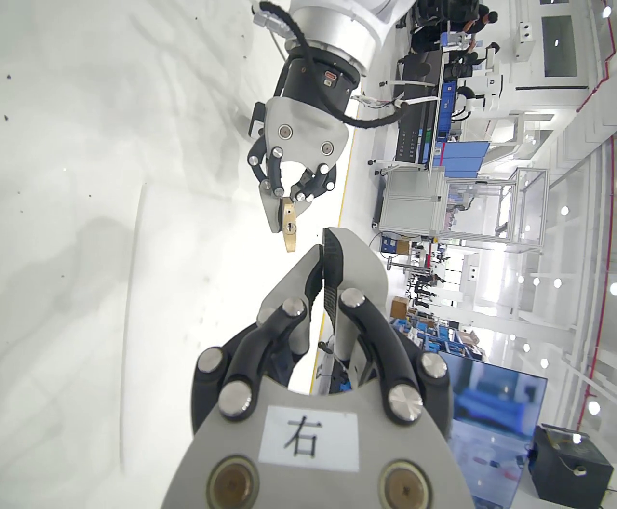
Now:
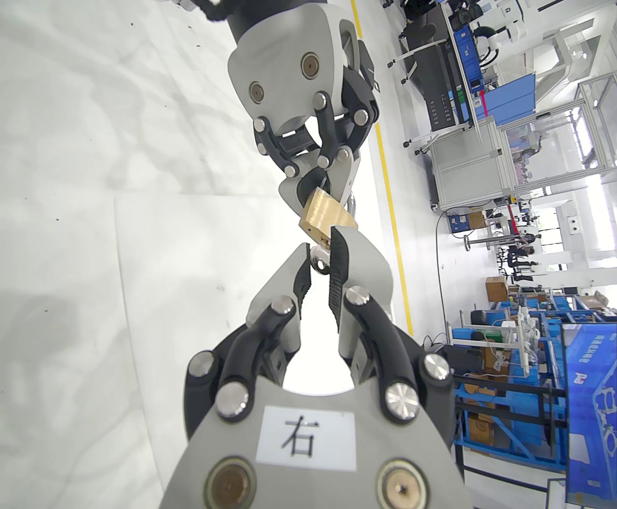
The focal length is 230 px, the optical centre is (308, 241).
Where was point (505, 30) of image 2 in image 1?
[482, 98]
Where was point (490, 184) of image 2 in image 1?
[423, 222]
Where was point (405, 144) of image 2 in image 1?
[369, 162]
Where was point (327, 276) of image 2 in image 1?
hidden
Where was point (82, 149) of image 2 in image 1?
[123, 134]
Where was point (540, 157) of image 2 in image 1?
[466, 214]
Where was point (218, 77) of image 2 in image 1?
[252, 91]
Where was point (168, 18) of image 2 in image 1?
[227, 18]
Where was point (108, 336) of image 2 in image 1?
[110, 308]
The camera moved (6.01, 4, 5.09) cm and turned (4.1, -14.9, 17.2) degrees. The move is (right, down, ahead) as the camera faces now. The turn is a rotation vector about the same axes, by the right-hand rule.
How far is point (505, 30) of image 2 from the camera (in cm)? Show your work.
Same point in image 1: (482, 98)
Lens distortion: too large to triangulate
Depth by eye ≈ 262.2 cm
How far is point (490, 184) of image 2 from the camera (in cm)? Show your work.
Same point in image 1: (423, 222)
Lens distortion: too large to triangulate
Depth by eye ≈ 248.6 cm
